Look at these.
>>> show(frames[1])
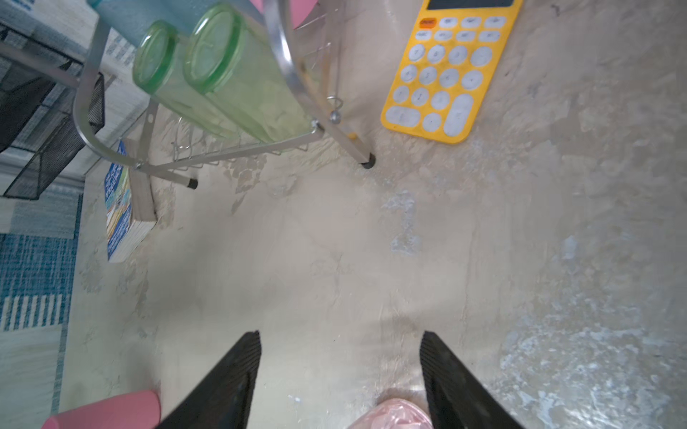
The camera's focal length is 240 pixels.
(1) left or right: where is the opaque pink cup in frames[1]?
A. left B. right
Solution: A
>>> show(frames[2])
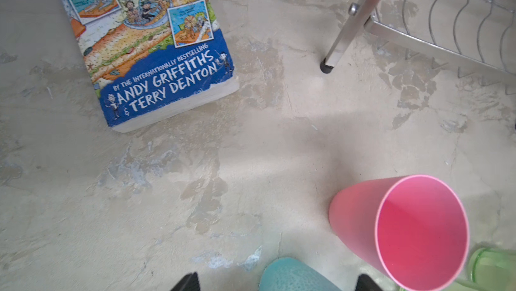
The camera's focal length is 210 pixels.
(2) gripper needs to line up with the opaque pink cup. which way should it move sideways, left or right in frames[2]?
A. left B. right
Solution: B
